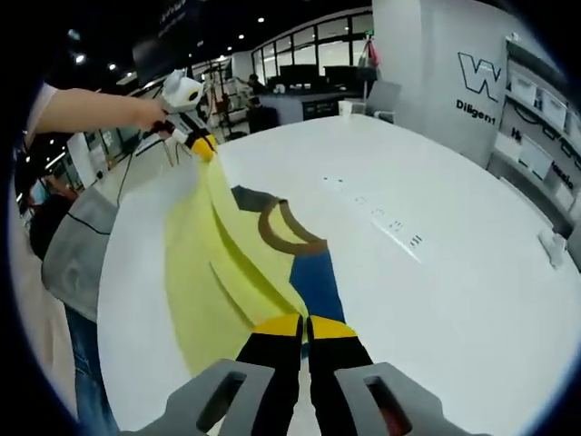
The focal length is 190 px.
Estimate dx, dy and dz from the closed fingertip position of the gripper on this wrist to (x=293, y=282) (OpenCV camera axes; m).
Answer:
(-0.021, 0.013, 0.107)

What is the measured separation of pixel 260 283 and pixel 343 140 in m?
0.536

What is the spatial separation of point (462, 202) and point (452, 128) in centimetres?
214.0

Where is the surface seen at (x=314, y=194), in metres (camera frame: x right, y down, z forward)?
(0.025, -0.063, 0.367)

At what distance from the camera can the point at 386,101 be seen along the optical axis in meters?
1.652

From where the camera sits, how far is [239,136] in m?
2.914

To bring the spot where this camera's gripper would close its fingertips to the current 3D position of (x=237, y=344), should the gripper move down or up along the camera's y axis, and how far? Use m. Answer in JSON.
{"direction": "down", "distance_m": 0.075}

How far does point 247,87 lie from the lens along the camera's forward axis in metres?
3.624

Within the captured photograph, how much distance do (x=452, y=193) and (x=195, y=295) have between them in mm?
555

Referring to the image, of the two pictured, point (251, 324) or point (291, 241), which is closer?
point (251, 324)

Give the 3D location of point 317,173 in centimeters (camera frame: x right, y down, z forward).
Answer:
(3.6, -12.4, 42.6)

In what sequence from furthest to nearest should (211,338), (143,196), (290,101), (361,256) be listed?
(290,101) → (143,196) → (361,256) → (211,338)

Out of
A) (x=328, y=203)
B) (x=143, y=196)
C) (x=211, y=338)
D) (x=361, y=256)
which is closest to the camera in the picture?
(x=211, y=338)

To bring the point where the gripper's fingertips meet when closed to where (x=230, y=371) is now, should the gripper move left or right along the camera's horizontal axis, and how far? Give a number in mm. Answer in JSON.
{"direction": "left", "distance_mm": 37}

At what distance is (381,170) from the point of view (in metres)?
0.424

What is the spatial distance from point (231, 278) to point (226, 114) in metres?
4.225

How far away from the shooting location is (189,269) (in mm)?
255

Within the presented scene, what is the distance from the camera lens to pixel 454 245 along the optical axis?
0.250m

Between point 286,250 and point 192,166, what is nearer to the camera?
point 286,250

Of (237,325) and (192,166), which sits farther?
(192,166)

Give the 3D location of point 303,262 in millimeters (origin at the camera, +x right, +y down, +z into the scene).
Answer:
(3, 46, 255)

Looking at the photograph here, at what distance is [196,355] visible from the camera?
6.55 inches

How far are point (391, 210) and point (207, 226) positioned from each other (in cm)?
32.3

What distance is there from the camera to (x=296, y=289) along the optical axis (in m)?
0.226

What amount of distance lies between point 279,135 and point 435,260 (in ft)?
2.082

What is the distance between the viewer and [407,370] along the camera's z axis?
5.58 inches

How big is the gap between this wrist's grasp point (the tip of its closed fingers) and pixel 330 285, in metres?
0.105
